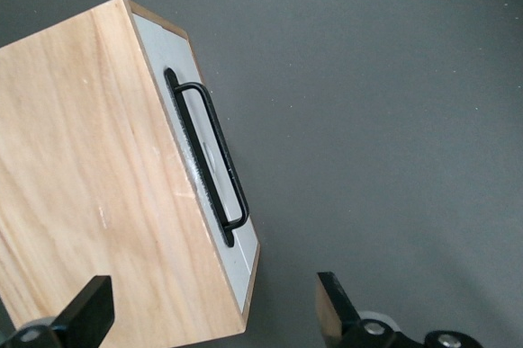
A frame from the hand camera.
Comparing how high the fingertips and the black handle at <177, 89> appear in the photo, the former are lower.
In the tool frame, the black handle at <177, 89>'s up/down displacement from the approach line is 12.2 cm up.
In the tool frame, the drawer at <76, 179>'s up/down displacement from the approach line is 3.2 cm up.
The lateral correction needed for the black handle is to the left.
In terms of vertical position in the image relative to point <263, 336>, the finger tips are further up.
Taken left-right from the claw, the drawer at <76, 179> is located 15.0 cm to the left.
